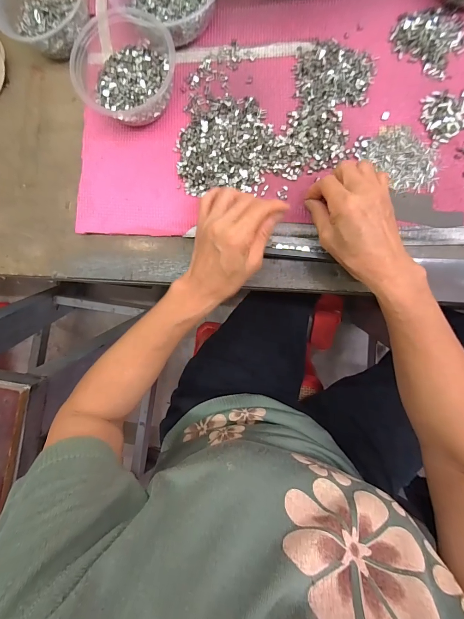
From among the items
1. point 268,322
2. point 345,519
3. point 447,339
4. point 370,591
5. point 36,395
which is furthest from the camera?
point 268,322

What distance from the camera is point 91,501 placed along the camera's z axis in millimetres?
234

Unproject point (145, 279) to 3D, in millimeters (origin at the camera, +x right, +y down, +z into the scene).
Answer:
(-115, -44, 378)

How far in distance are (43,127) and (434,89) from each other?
48.8 cm

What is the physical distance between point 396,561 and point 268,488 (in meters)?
0.10

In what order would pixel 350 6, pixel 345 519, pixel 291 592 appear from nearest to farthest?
1. pixel 291 592
2. pixel 345 519
3. pixel 350 6

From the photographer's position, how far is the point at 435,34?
33.6 cm

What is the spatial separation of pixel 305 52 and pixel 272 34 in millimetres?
51

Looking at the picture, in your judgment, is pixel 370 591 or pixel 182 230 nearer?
pixel 370 591

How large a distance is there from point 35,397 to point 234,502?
370 millimetres

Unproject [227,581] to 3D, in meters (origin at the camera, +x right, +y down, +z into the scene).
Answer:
(-0.005, 0.167, 0.203)

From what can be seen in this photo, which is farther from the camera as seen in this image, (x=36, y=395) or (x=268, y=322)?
(x=268, y=322)

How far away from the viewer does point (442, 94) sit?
1.119 ft

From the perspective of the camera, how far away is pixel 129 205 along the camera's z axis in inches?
14.28

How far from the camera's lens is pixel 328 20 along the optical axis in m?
0.35

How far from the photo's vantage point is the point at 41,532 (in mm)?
205

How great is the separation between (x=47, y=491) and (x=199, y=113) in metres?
0.41

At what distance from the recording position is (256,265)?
12.37 inches

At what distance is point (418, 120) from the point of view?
346 mm

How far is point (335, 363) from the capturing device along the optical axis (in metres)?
1.08

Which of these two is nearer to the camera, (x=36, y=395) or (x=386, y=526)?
(x=386, y=526)

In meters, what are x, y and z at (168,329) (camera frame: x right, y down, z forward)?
(-0.071, 0.018, 0.322)

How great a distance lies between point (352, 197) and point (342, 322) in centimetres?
80.7
